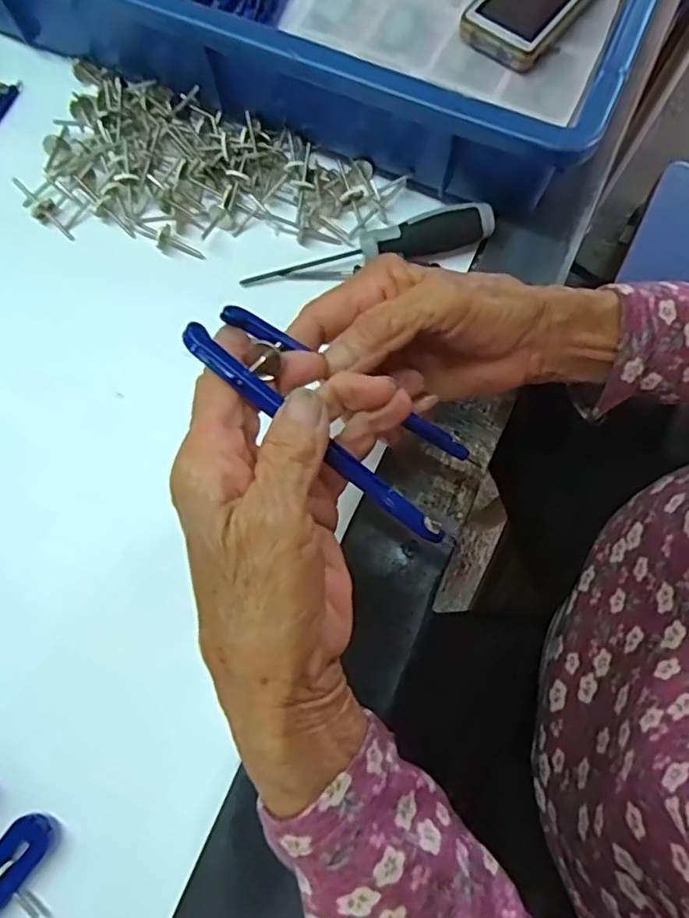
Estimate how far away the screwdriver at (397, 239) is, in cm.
34.4
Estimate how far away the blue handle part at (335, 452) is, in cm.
21.8
